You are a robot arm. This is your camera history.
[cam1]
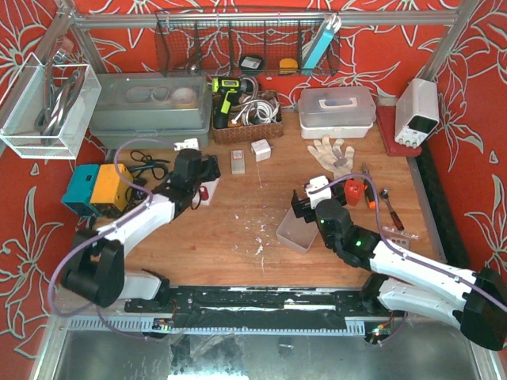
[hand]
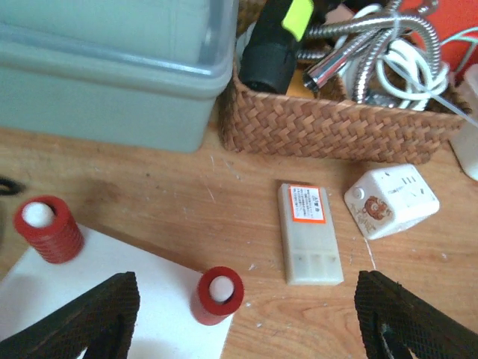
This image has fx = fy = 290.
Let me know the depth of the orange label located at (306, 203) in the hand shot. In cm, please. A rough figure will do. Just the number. 29
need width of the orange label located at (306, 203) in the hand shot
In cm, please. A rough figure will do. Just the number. 3
